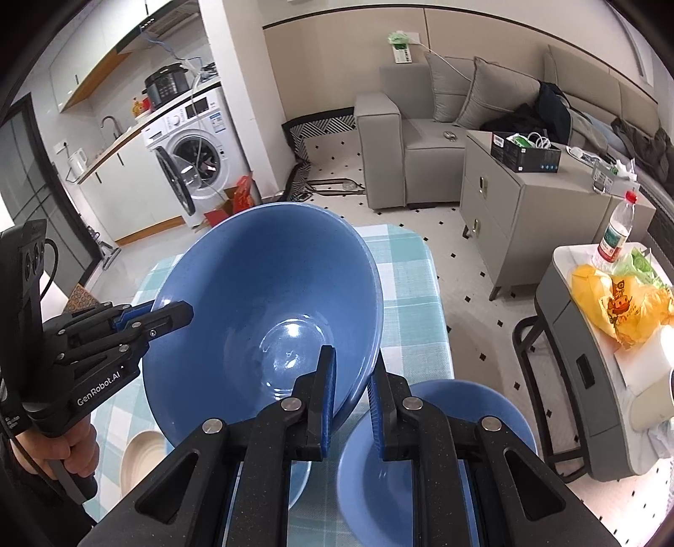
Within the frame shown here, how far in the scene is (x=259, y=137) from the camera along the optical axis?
115.9 centimetres

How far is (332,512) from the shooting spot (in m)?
0.202

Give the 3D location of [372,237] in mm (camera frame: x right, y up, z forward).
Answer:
(44, 100, 470)

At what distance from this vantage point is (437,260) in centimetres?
101.0

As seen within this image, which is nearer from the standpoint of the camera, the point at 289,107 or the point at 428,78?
the point at 428,78

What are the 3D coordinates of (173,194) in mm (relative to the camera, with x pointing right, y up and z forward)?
(-1264, 699, 1450)

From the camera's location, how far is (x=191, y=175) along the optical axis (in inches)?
43.44

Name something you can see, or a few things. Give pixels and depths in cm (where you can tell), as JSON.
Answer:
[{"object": "side table", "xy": [590, 320]}, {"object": "blue dish", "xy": [500, 409], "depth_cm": 18.0}, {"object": "cream dish", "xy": [139, 459]}]

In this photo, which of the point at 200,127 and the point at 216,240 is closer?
the point at 216,240

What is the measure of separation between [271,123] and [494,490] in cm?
170.3

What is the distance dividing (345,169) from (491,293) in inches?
52.03

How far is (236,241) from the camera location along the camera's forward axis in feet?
0.592

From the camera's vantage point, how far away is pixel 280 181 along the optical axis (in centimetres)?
144.0

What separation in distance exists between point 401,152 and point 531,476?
1.177 meters

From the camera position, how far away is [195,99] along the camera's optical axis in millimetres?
890

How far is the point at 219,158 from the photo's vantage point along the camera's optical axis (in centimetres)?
119.9

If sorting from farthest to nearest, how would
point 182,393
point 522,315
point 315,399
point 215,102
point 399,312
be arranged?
point 215,102, point 522,315, point 399,312, point 182,393, point 315,399

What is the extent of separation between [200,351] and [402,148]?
3.642ft
